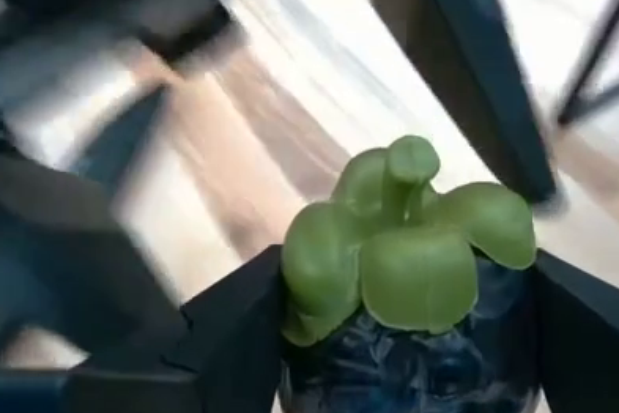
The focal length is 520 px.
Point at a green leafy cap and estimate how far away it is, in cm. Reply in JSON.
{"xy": [404, 308], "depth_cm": 8.5}
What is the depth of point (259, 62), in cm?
32.7
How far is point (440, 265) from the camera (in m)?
0.085
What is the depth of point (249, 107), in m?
0.303
